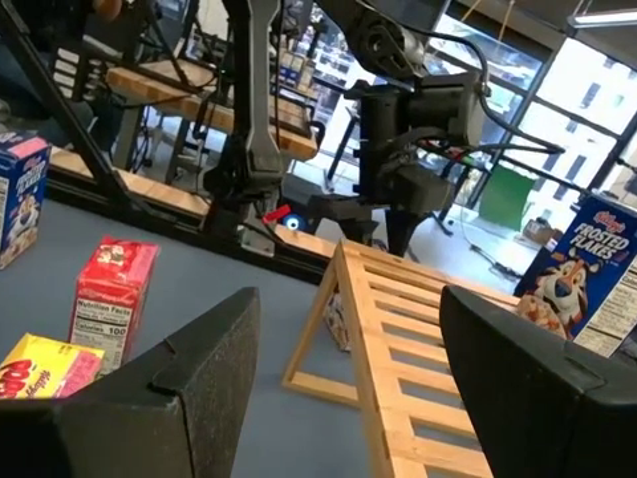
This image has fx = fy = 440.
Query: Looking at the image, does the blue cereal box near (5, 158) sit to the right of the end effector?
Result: Nope
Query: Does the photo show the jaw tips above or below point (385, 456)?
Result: Above
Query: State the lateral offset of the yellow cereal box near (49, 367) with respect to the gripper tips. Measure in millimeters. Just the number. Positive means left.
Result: +144
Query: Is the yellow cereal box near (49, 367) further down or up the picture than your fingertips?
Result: Down
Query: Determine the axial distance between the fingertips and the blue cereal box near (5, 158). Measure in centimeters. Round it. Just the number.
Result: 29
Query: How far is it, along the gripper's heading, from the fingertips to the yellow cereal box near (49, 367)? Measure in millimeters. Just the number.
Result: 79
